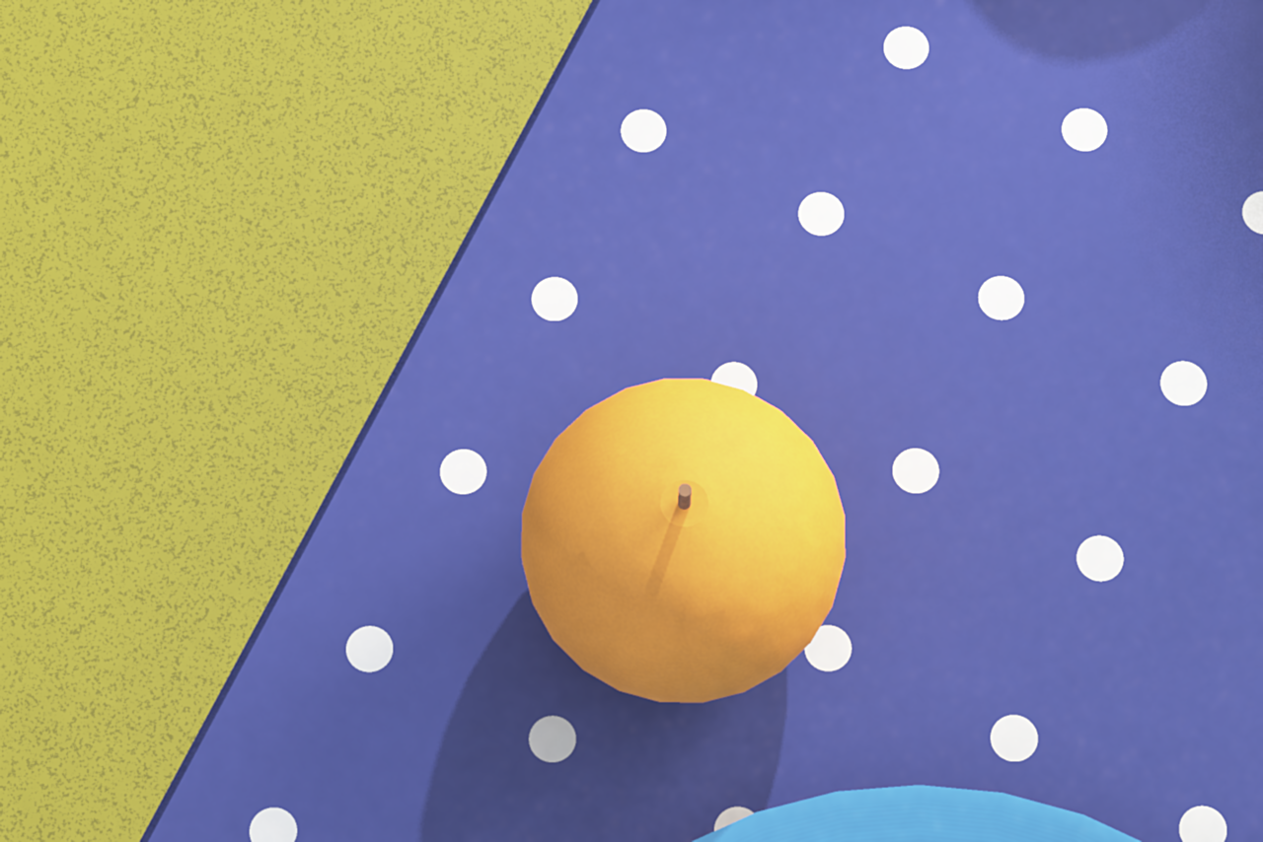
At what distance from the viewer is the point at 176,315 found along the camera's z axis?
1670mm

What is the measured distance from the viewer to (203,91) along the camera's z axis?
169.9cm

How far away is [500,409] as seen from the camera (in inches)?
29.90

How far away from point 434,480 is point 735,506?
8.6 cm

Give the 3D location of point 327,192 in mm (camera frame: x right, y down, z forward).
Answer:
(-140, -105, 1685)

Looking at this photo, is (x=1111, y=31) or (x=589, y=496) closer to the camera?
(x=589, y=496)

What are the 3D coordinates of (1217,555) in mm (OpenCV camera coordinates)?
(120, 28, 751)

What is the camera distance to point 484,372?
762mm

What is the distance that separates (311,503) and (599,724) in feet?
3.001

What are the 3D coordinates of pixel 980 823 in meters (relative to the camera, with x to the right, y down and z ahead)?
(0.068, 0.079, 0.720)

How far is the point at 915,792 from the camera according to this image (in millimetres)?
720

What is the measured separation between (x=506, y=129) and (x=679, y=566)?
3.336ft

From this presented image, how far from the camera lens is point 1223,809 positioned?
28.99 inches

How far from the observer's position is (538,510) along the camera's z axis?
0.709 m

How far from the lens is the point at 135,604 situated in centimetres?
163.3

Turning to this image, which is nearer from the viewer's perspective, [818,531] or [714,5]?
[818,531]

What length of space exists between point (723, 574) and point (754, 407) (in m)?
0.037

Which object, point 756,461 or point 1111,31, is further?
point 1111,31

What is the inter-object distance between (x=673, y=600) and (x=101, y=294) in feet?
3.332

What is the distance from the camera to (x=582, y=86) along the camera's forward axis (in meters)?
0.779

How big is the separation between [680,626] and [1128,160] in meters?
0.156
